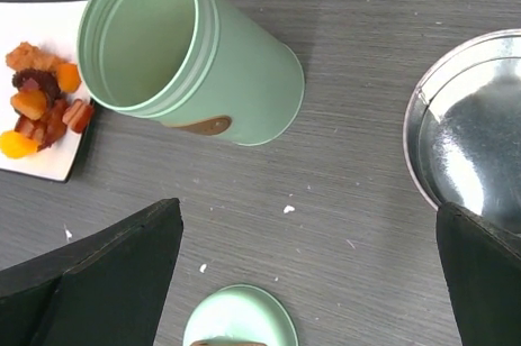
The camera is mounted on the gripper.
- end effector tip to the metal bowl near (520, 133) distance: 23.7cm
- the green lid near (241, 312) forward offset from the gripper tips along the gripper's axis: 5.8cm
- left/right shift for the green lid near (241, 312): left: 6.0cm
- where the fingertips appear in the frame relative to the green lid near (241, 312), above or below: above
